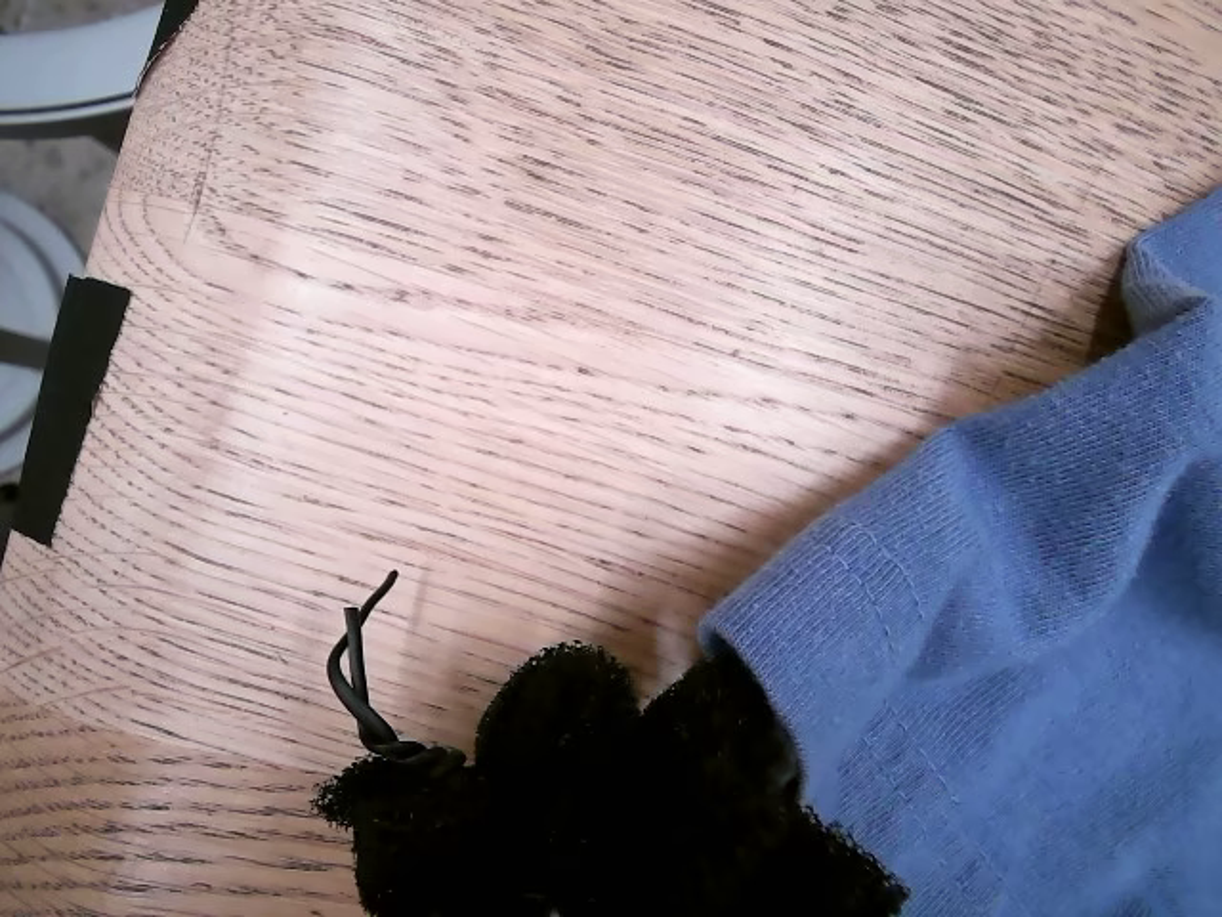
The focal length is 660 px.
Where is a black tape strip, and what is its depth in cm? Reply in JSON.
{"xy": [69, 400], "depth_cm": 8.1}
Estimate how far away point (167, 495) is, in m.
0.081
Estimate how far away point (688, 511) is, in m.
0.090
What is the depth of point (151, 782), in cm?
8.2
